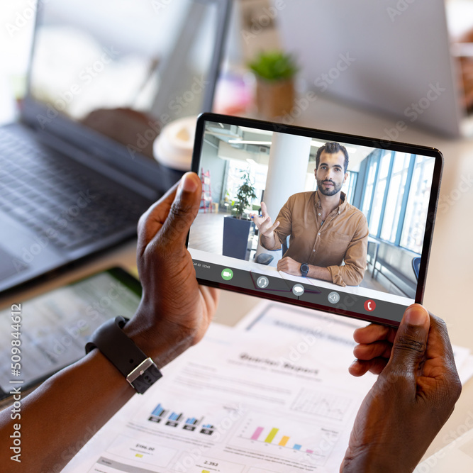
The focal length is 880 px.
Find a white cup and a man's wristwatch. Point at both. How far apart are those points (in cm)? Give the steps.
White cup: at (175, 149), depth ≈ 91.6 cm
Man's wristwatch: at (125, 354), depth ≈ 74.8 cm
Difference in the image plane ≈ 19.1 cm
Depth difference = 91.6 − 74.8 = 16.8 cm
Total distance = √(difference in the image plane² + depth difference²) = √(19.1² + 16.8²) = 25.4 cm
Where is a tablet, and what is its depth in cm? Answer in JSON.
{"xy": [314, 215], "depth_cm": 72.5}
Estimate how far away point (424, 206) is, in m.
0.710
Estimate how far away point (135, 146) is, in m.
1.049
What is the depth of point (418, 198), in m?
0.712
